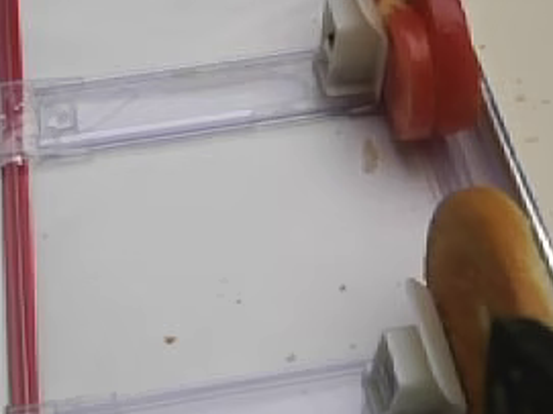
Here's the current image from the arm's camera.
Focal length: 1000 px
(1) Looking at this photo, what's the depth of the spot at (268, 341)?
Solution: 35.3 centimeters.
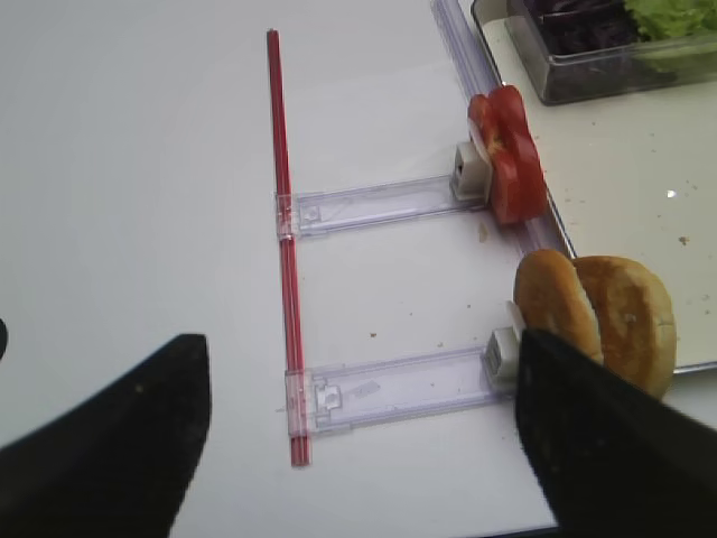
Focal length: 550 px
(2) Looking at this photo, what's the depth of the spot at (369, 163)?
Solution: 43.1 centimeters.
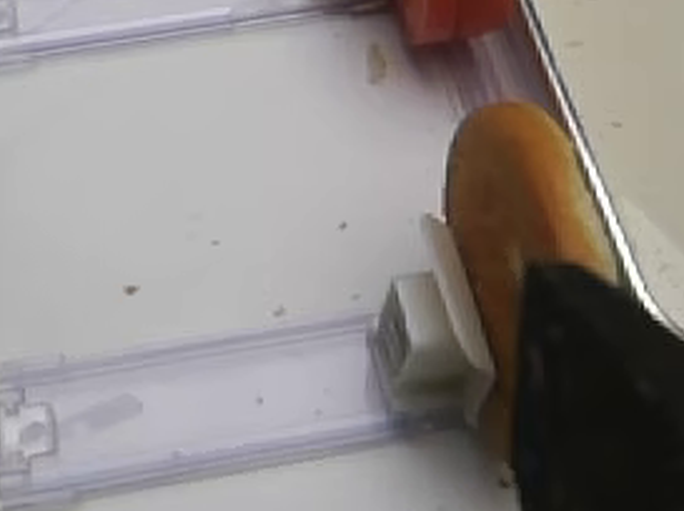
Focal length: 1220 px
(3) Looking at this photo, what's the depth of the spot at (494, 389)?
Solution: 30.6 centimeters.
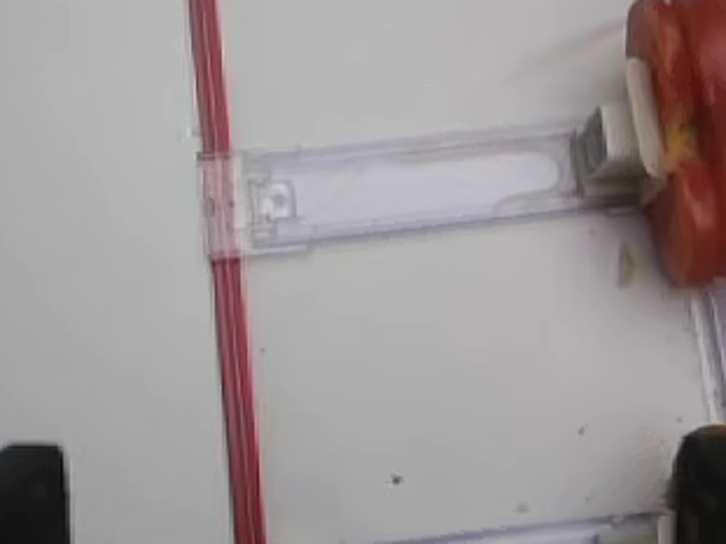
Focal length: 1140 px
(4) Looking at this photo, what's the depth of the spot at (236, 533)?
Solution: 38.7 centimeters.
